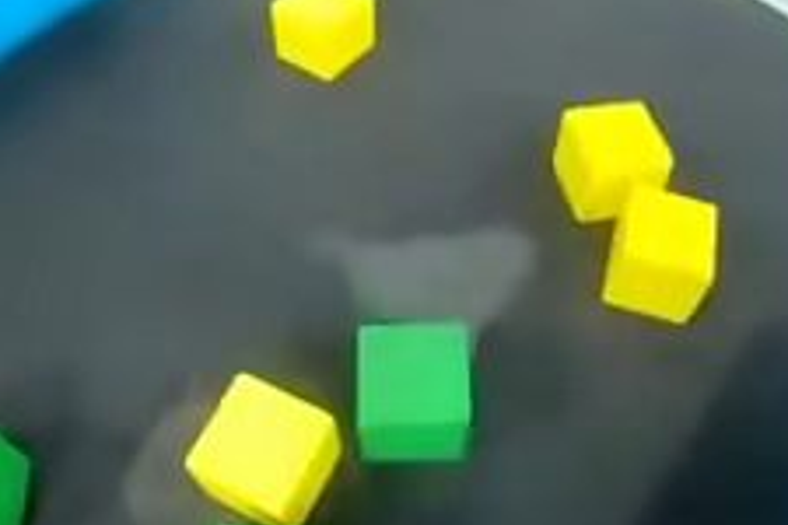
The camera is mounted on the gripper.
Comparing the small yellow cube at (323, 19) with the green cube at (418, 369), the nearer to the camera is the green cube.
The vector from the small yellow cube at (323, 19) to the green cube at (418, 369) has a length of one hundred fifty-six millimetres.
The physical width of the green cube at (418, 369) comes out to twenty-nine millimetres.
